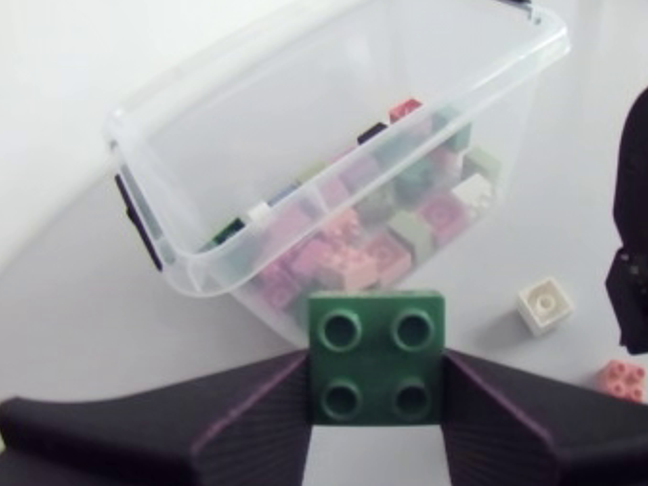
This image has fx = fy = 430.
Estimate the camera's range to the spot at pixel (496,154). A rough figure will do. Tell me briefly.
Close to 0.29 meters.
What's the depth of the duplo brick at (377,356) in this frame? A rough figure will do. Tell me briefly.
Close to 0.09 meters.
Estimate how far the spot at pixel (195,310) lies from the duplo brick at (377,356) in the physical scene. A rough figure will do. Tell me briefly.
roughly 0.31 meters
At what distance from the camera does the spot at pixel (255,123) appear? A rough figure will do. Answer in a sentence.
It's about 0.34 meters away.
If I drew a straight line from the spot at pixel (125,240) to the spot at pixel (314,224), how long would it be? A rough figure will do. Tell me briefly.
Approximately 0.35 meters.
Out of the spot at pixel (125,240) and the spot at pixel (195,310), which is closer in? Tell me briefly.
The spot at pixel (195,310), it seems.
